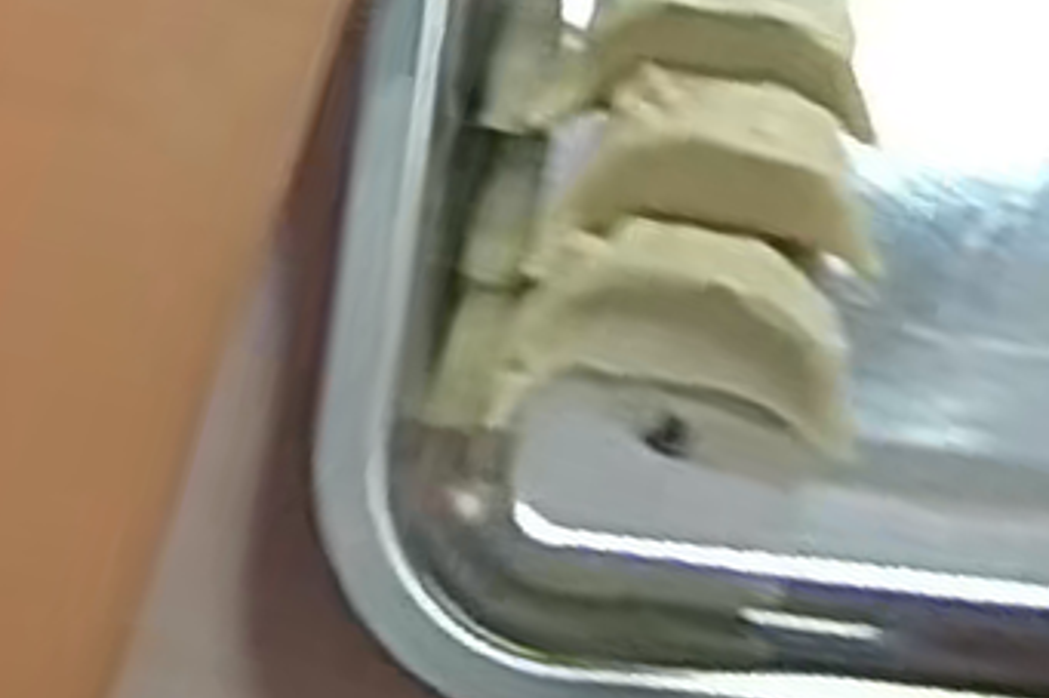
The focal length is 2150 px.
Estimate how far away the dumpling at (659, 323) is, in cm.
36.3
